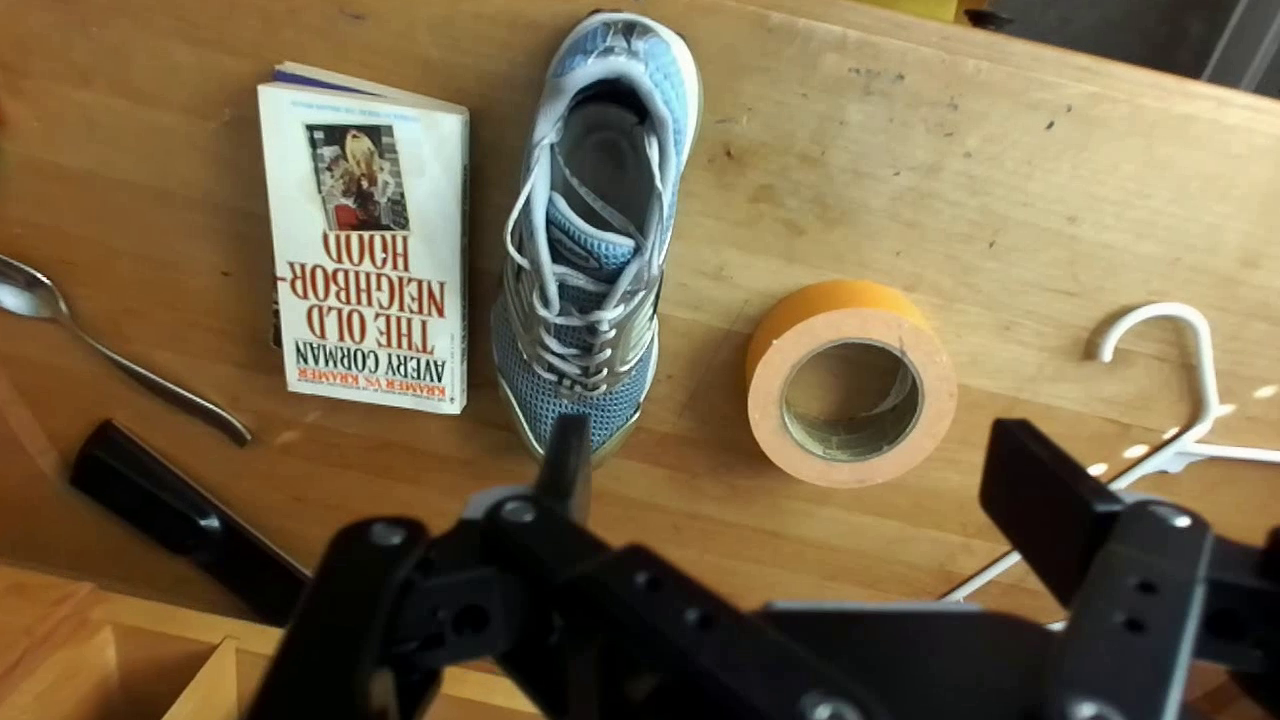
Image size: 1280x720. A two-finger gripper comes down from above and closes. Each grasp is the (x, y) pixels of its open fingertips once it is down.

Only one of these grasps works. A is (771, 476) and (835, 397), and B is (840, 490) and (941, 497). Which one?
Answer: A

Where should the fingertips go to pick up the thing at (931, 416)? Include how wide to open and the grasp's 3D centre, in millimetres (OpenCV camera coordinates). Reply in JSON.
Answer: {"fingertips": [[882, 363], [955, 337]], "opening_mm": 44, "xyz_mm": [162, -7, 436]}

